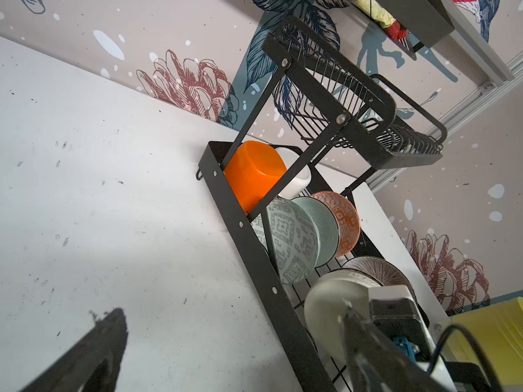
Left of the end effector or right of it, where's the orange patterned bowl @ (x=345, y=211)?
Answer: right
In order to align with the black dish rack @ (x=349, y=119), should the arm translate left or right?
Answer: right
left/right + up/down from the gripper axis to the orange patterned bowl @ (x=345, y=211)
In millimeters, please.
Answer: 200 millimeters right; 112 millimeters down
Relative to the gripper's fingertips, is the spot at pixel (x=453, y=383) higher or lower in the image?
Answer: lower
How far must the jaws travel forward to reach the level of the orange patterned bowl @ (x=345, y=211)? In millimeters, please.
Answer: 262 millimeters
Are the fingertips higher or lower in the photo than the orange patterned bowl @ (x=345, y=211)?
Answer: lower
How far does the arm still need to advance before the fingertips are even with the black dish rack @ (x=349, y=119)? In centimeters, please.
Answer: 13.7 centimeters
